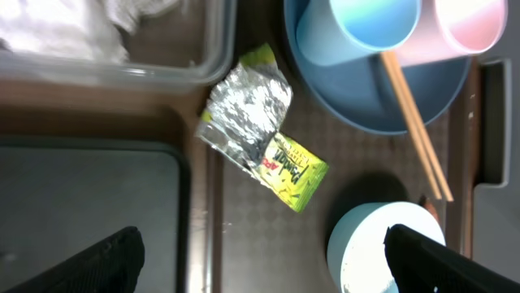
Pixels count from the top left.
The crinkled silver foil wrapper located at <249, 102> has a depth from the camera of 22cm.
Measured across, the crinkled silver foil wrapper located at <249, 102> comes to 6cm.
